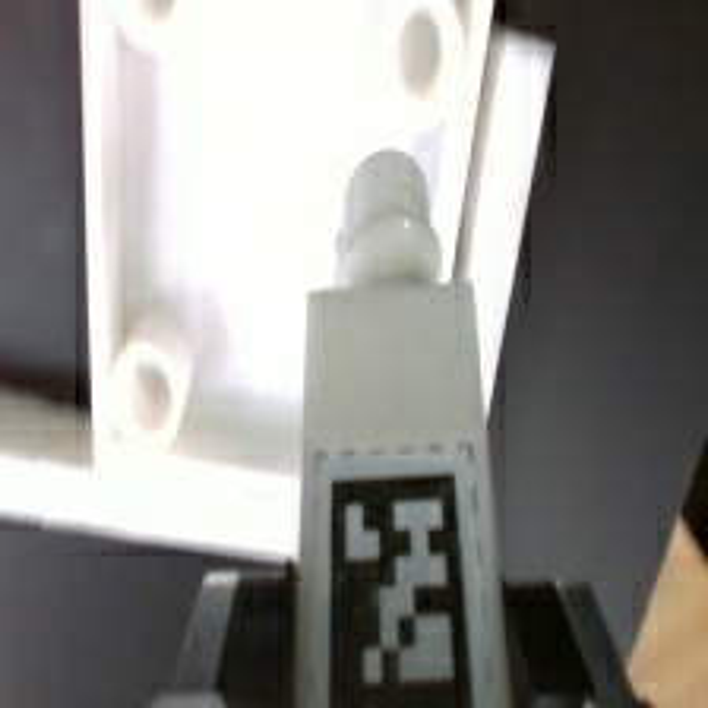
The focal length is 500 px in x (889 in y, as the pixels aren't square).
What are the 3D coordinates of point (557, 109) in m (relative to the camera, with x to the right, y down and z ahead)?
(0.083, -0.056, 0.208)

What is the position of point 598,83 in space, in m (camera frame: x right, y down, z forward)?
(0.098, -0.061, 0.205)

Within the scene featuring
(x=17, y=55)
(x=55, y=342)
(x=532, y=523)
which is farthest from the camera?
(x=532, y=523)

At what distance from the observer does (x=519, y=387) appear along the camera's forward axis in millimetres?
283

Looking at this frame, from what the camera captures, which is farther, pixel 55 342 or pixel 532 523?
pixel 532 523

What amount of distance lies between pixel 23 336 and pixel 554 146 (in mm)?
255

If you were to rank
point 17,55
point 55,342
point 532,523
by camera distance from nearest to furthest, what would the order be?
point 17,55, point 55,342, point 532,523

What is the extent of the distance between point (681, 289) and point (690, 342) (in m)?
0.028

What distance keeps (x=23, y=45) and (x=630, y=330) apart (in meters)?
0.285

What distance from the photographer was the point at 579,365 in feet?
0.905

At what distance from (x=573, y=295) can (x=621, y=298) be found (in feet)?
0.086

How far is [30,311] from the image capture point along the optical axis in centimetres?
23.8

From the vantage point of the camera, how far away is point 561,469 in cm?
32.1

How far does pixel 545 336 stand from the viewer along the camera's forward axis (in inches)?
10.40

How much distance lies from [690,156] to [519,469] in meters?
0.141

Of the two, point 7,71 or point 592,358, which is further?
point 592,358

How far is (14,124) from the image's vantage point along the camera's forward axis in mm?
191

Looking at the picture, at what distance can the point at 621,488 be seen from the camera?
330mm

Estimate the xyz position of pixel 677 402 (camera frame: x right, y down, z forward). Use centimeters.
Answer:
(18.6, 1.8, 29.1)

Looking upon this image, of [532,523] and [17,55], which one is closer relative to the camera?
[17,55]

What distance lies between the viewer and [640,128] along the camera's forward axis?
21.5cm

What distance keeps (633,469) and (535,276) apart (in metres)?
0.133

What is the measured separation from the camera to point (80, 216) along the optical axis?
0.698ft
